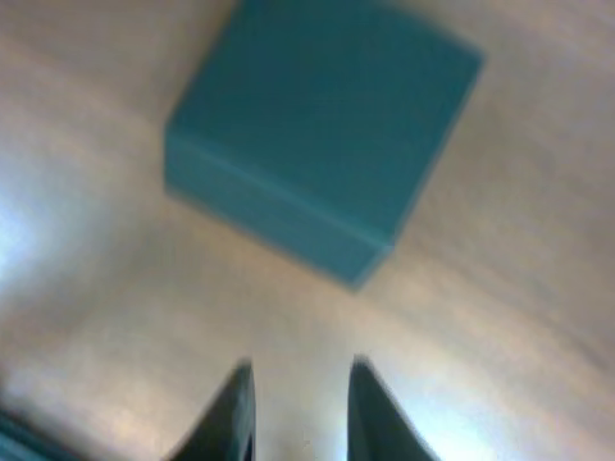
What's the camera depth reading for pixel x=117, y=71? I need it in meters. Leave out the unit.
0.431

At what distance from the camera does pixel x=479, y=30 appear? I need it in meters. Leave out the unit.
0.443

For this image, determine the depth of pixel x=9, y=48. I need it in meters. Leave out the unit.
0.429

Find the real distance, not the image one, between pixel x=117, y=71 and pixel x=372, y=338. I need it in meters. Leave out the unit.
0.381

